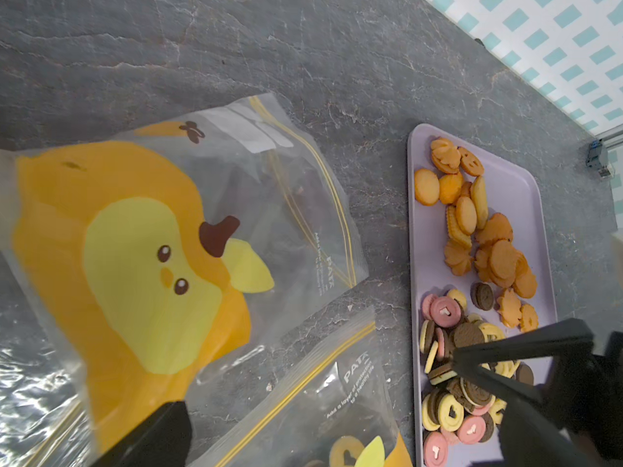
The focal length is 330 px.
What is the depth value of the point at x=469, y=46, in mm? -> 493mm
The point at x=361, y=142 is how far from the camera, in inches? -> 13.8in
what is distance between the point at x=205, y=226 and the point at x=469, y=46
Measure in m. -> 0.514m
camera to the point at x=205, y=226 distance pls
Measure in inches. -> 7.1in
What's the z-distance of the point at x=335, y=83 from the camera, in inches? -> 13.8in
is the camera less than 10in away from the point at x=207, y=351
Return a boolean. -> True
